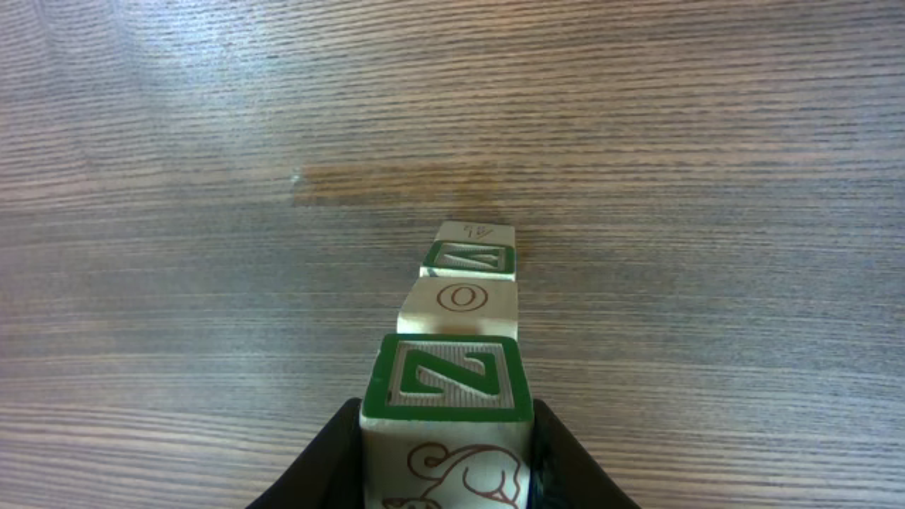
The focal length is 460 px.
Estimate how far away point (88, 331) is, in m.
0.250
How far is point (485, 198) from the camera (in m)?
0.195
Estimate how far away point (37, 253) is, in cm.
23.8
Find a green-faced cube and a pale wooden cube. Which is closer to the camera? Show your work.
Green-faced cube: pixel (457, 259), depth ~ 15.2 cm
Pale wooden cube: pixel (447, 409), depth ~ 8.1 cm
Comparison: 8.1 < 15.2
Closer to the camera: pale wooden cube
